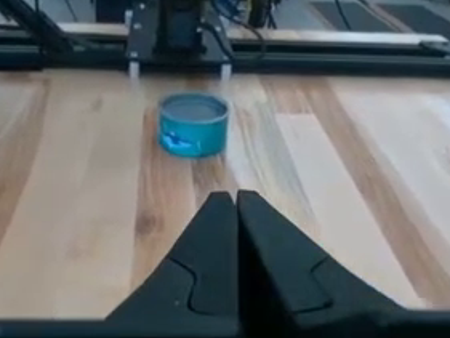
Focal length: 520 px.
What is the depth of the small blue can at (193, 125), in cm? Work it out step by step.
Physical size ≈ 6.0 cm
Edge pixels: (159, 125), (226, 125)
Size in pixels = 226 - 159 = 67 px
Depth = focal length × physical size / size in pixels = 520 × 6.0 / 67 = 46.6 cm
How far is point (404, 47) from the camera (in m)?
0.68
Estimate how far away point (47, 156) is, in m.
0.45
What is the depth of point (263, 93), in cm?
58.9
